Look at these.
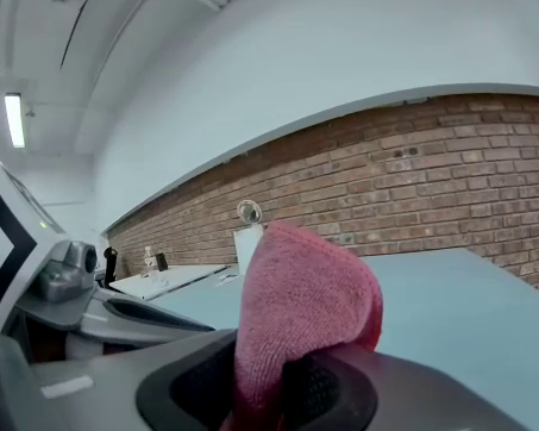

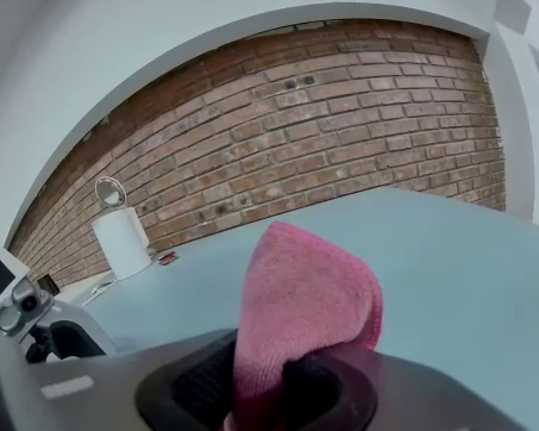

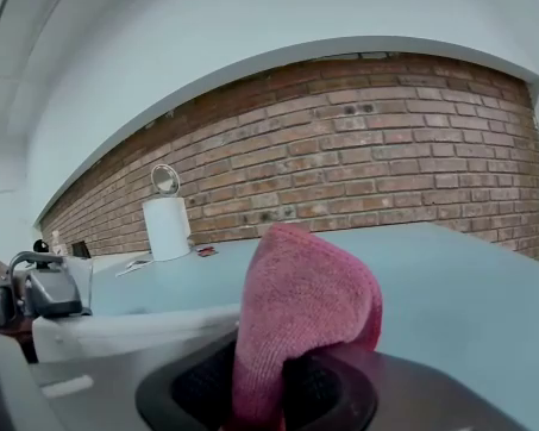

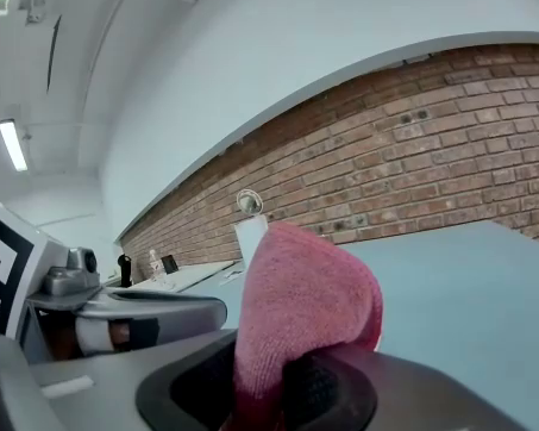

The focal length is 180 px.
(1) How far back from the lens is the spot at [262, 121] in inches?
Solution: ~33.8 inches
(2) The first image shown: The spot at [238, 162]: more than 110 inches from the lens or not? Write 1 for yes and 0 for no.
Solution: 0
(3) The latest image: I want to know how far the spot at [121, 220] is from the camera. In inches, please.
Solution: ~84.2 inches
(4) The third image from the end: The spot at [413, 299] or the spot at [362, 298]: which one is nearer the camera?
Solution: the spot at [362, 298]
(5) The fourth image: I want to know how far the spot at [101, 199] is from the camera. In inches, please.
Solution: ~108.5 inches
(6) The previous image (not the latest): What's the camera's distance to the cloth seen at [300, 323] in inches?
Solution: ~2.8 inches
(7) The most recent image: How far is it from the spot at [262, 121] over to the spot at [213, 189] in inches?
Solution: ~22.0 inches
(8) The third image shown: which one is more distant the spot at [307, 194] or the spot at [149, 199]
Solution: the spot at [149, 199]
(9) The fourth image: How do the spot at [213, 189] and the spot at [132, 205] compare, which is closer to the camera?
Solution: the spot at [213, 189]
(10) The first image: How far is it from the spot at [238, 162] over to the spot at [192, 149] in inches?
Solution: ~13.8 inches
